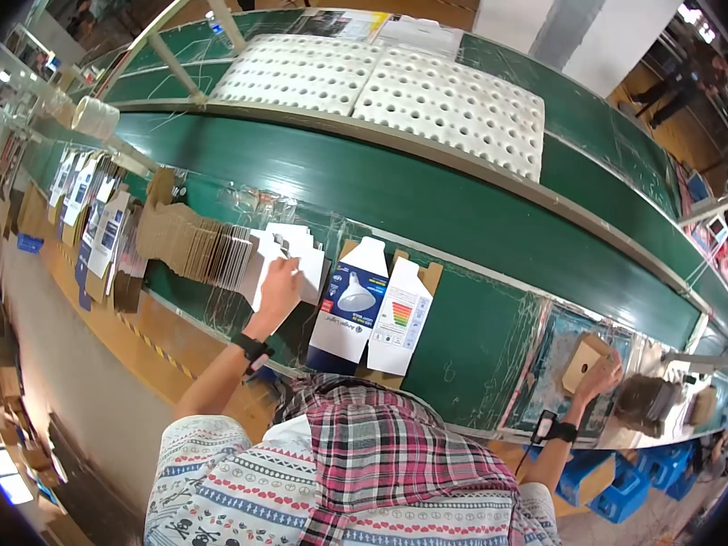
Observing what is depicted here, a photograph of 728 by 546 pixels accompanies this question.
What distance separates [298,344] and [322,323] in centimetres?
10.7

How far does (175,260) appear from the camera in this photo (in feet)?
1.73

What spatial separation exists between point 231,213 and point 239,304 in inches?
9.81

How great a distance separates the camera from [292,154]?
0.70m

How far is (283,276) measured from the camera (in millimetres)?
496

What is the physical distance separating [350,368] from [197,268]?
406mm

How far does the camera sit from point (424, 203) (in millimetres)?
654

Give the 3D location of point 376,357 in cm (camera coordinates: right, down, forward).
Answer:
(2.6, 18.6, 59.5)

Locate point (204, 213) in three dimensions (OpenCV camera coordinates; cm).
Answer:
(-46.8, -17.1, 71.3)

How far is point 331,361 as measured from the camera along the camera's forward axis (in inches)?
24.02

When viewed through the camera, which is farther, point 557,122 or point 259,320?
point 557,122

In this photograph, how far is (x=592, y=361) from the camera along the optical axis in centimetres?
52.0

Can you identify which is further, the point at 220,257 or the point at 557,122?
the point at 557,122

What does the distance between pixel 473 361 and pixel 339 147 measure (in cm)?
64.1

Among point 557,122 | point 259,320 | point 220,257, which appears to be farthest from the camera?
point 557,122

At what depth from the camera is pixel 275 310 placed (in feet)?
1.49

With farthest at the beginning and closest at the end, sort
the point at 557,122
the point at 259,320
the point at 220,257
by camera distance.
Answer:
the point at 557,122 → the point at 220,257 → the point at 259,320

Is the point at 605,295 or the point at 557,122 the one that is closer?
the point at 605,295

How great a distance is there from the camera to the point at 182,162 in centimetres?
72.8

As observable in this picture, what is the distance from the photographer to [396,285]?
0.61m

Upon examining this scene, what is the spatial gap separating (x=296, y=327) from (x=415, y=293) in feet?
0.97

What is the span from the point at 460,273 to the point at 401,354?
0.780 feet

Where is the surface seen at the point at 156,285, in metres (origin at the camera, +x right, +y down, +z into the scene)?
(-0.643, 0.046, 0.692)
